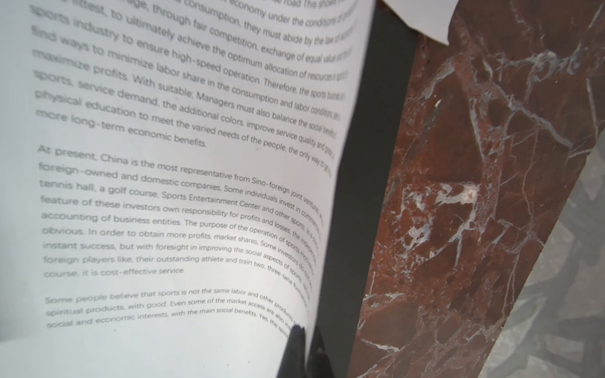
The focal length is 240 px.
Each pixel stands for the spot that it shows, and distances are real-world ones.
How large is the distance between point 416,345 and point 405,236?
0.422 feet

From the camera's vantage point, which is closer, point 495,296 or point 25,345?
point 25,345

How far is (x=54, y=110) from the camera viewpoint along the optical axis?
0.303ft

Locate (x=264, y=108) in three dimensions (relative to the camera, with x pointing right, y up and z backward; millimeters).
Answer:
(-19, 37, -121)

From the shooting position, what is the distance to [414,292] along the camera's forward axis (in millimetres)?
212

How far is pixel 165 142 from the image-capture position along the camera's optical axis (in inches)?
4.23

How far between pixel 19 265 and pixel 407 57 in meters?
0.216

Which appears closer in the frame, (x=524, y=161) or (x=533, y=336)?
(x=524, y=161)

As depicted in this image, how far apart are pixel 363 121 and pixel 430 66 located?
2.22 inches

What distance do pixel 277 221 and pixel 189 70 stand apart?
0.267ft

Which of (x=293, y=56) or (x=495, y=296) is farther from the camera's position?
(x=495, y=296)

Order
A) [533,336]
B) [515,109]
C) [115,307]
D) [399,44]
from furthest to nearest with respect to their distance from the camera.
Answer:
[533,336]
[515,109]
[399,44]
[115,307]

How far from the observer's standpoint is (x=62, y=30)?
8.8 cm

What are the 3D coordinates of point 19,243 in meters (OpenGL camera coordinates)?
(-0.118, -0.022, -0.099)

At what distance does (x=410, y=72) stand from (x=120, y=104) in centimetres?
15.3

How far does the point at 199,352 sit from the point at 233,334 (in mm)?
22

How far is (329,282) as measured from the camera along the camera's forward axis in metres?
0.169

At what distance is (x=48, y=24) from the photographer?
0.087m

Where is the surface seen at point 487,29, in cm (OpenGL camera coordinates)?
(12.2, 9.9, -16.4)

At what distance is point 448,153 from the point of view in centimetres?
18.2

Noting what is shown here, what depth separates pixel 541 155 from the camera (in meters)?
0.229

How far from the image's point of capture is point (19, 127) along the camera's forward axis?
9.1cm

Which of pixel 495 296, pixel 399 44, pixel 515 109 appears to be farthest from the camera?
pixel 495 296
